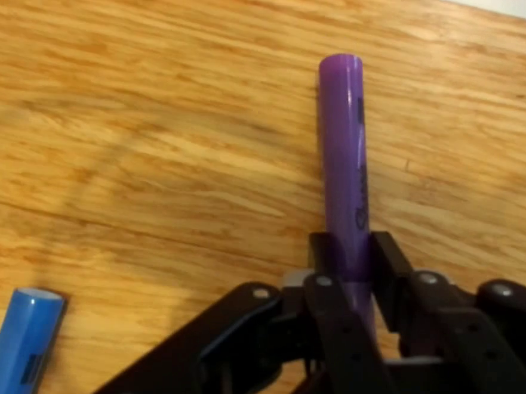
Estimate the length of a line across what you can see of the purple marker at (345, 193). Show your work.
Actual size ≈ 1.7 cm
Opposite edges: (324, 194), (367, 192)
Apparent size = √((367 − 324)² + (194 − 192)²) = 43 px
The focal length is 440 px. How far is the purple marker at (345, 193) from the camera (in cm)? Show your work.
Depth = focal length × actual size / apparent size = 440 × 1.7 / 43 = 17.4 cm
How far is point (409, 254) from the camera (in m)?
0.19
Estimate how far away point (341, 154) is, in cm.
17.3
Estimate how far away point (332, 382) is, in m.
0.08
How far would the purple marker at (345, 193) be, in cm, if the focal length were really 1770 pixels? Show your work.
Depth = focal length × actual size / apparent size = 1770 × 1.7 / 43 = 70.0 cm
